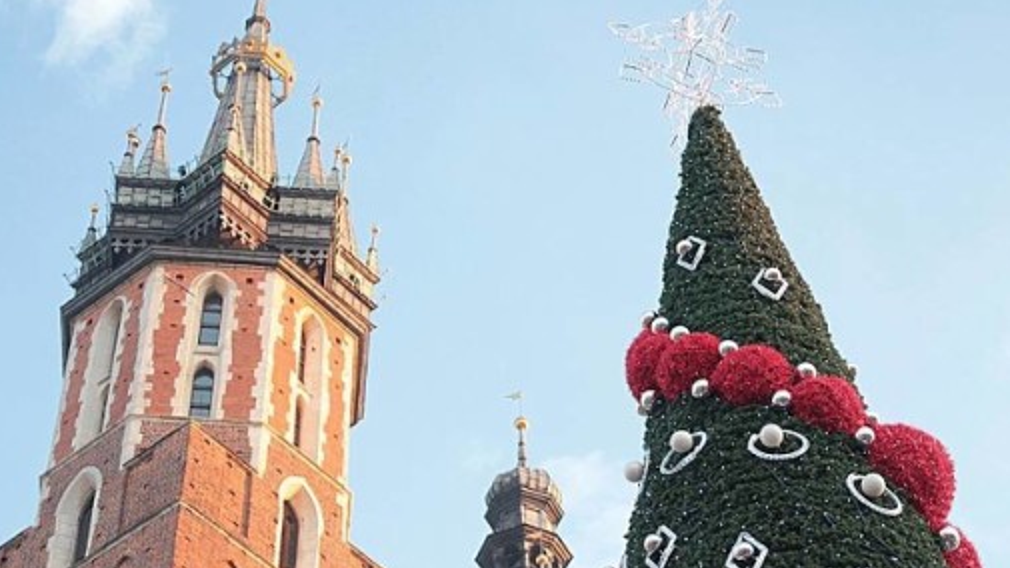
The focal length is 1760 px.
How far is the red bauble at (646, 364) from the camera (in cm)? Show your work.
Opposite edges: (652, 330), (635, 400)
Actual size ≈ 36.9 cm
Apparent size = √((652 − 635)² + (400 − 330)²) = 72 px
Distance = focal length × actual size ÷ apparent size = 1760 × 36.9 ÷ 72 = 902.0 cm
